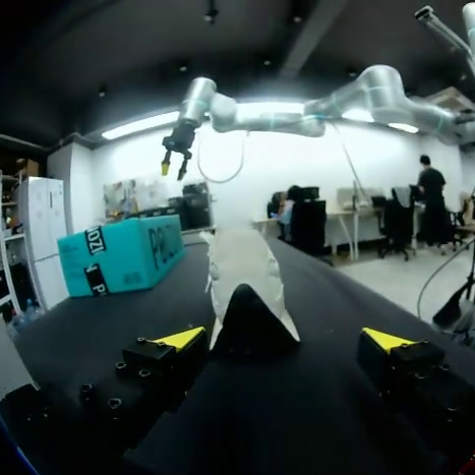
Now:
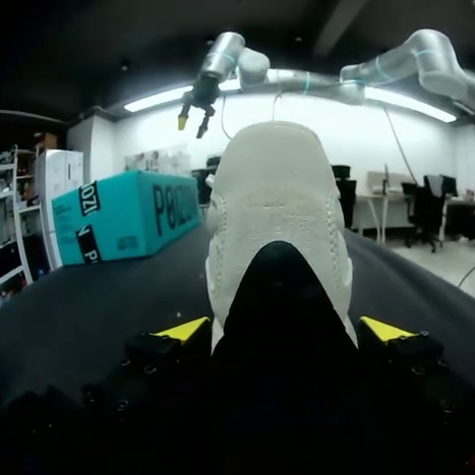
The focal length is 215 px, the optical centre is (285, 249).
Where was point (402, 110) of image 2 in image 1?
[368, 125]
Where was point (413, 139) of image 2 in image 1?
[380, 152]
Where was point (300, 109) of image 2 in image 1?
[270, 133]
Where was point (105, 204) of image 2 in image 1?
[110, 246]
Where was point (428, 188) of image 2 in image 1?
[396, 200]
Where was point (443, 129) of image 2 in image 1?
[410, 139]
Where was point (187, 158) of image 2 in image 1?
[163, 186]
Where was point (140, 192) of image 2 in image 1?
[141, 237]
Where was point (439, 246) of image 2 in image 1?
[412, 254]
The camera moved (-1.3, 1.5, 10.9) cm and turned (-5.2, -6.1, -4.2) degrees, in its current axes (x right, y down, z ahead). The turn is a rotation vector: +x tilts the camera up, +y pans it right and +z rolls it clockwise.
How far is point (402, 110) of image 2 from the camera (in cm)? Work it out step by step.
Same point in image 1: (368, 125)
Lens distortion: too large to triangulate
Estimated depth ≈ 296.3 cm
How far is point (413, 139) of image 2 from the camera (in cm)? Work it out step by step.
Same point in image 1: (380, 152)
Lens distortion: too large to triangulate
Estimated depth ≈ 313.8 cm
